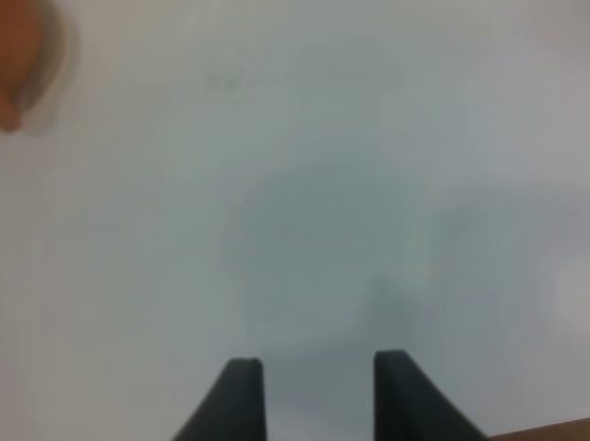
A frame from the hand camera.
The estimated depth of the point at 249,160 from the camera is 0.36 metres.
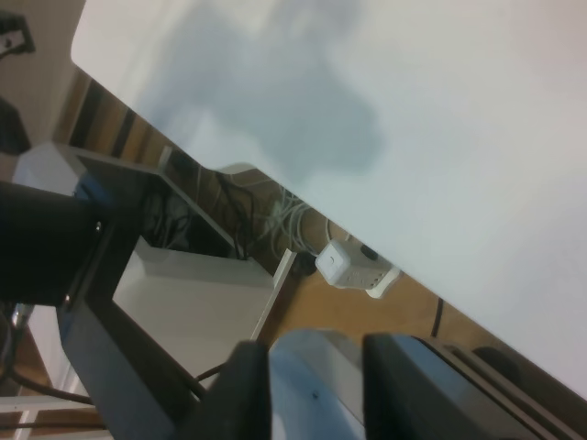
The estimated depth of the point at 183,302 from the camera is 1.08 metres.
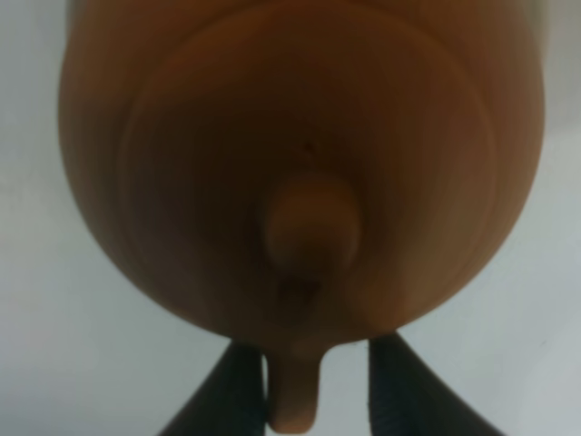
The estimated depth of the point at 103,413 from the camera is 0.22 metres.
